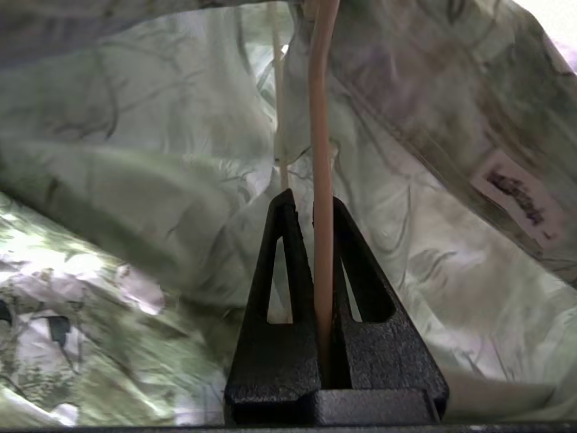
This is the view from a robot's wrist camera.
Input: Could you estimate how far the surface at (36, 406) is from the camera?
A. 47 centimeters
B. 25 centimeters
C. 7 centimeters
D. 13 centimeters
Output: B.
Input: what is distance of the surface at (131, 347) to the camera
A. 26 centimeters
B. 13 centimeters
Output: A.
Input: How far does the surface at (129, 355) lie from the point of view of this shot?
A. 43 centimeters
B. 26 centimeters
C. 71 centimeters
Output: B.
Input: Find the distance between the surface at (84, 265) and the camera.
A. 28 centimeters
B. 42 centimeters
C. 12 centimeters
D. 18 centimeters
Output: A.
Input: What depth would a depth sensor at the camera report for the surface at (76, 238)?
A. 62 centimeters
B. 29 centimeters
Output: B.
Input: How far away from the viewer does the surface at (205, 350) sit?
A. 100 centimeters
B. 27 centimeters
C. 42 centimeters
D. 65 centimeters
Output: B.
